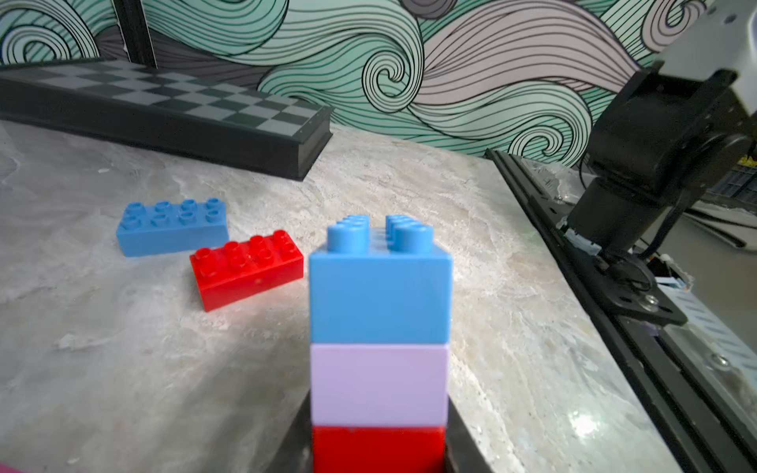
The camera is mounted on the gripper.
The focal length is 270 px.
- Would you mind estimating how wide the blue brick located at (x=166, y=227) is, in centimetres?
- About 3.5cm across.
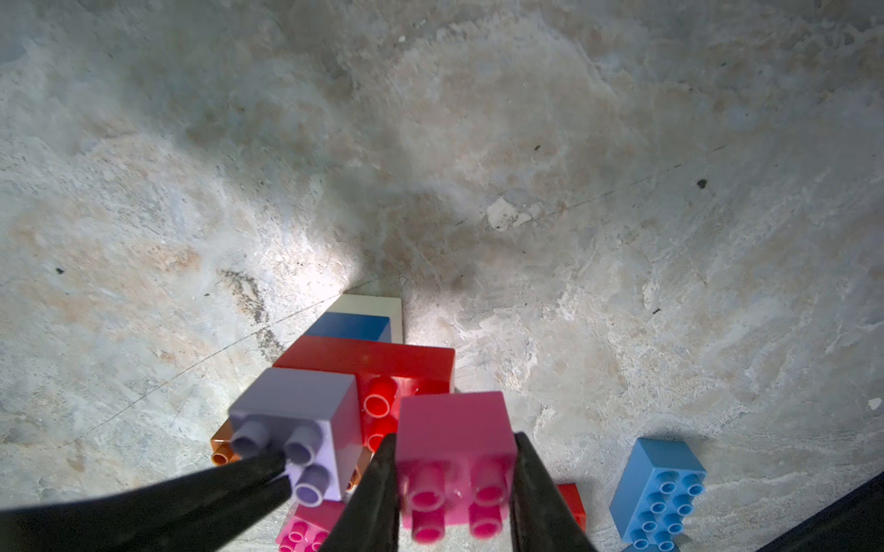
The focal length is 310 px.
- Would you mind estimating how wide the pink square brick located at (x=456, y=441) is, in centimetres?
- About 2.9cm across.
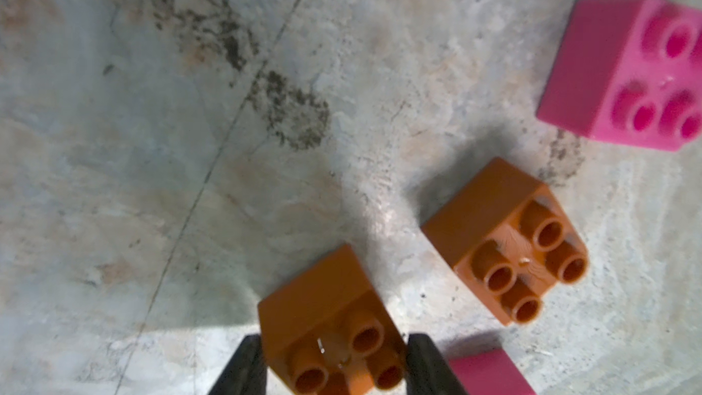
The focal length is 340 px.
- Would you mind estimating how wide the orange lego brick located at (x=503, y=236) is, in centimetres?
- About 3.2cm across.
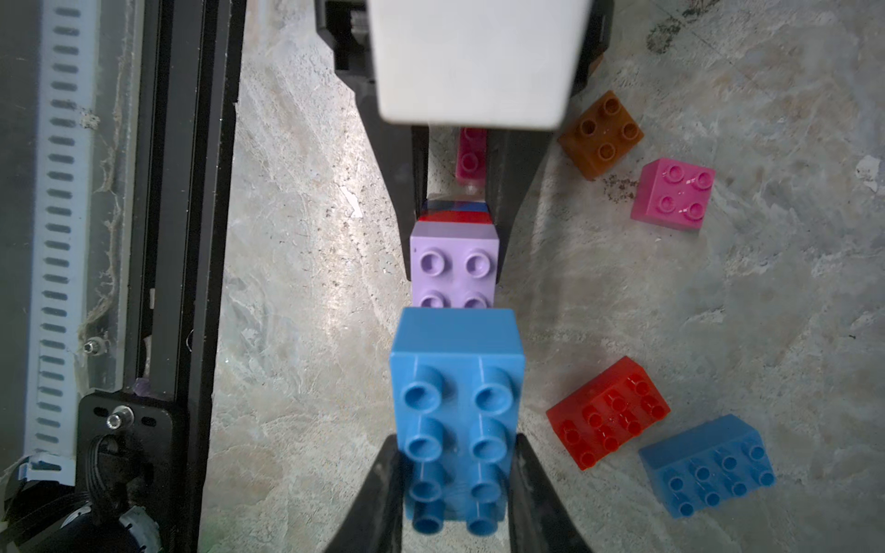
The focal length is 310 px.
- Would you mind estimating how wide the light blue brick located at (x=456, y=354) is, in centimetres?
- About 3.2cm across.
